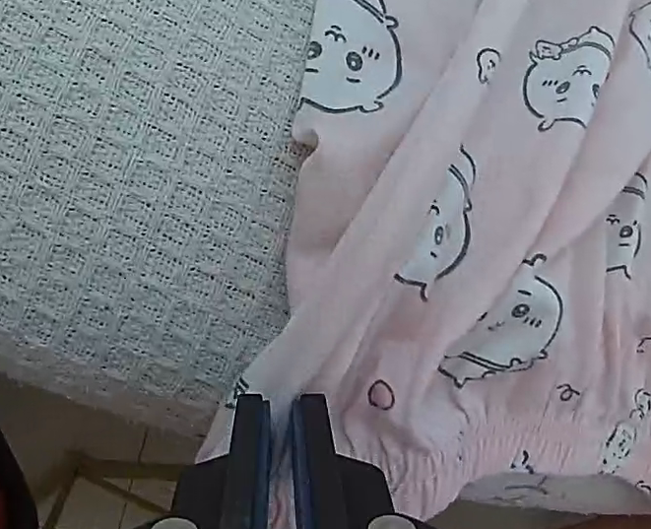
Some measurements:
Prompt: the depth at the pink pajama pants near (x=536, y=156)? A rough figure will do.
Response: approximately 15 centimetres

Prompt: Depth of the spot at pixel (x=455, y=429) from the viewer? A rough figure will do.
Response: approximately 15 centimetres

Prompt: For my depth test, please say which of the spot at pixel (x=147, y=279) and the spot at pixel (x=548, y=164) is the farther object.
Response: the spot at pixel (x=548, y=164)

